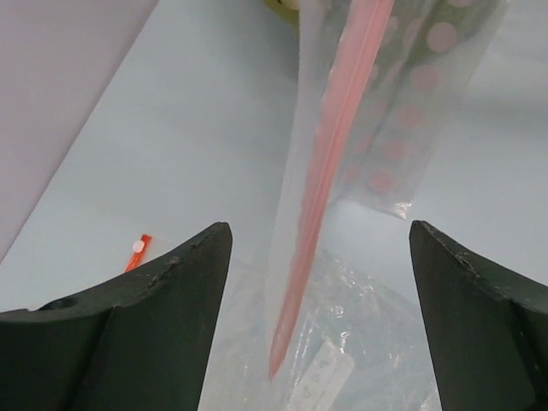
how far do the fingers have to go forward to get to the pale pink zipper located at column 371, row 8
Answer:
6.2 centimetres.
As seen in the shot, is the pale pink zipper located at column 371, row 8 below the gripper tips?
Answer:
No.
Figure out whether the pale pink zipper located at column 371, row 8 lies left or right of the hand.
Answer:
Right.
